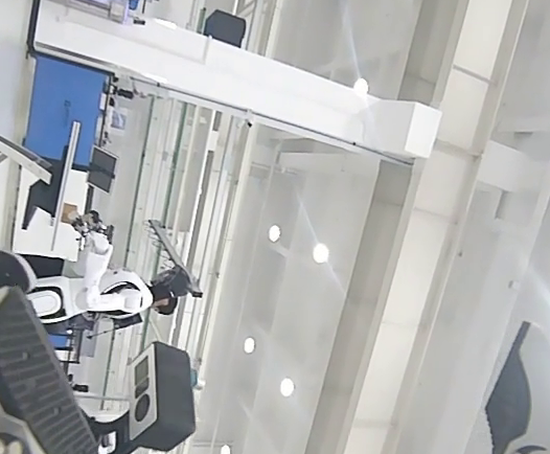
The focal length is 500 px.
(1) How far does pixel (408, 407) lie from the point of view of this shot (m)? Just the number.
Solution: 5.20
(2) Estimate how far from the lens pixel (441, 18) is. I need it in m. Just the number.
Solution: 5.20
(3) Pixel (299, 41) to pixel (252, 191), how far (m)? Just the number.
Solution: 1.89
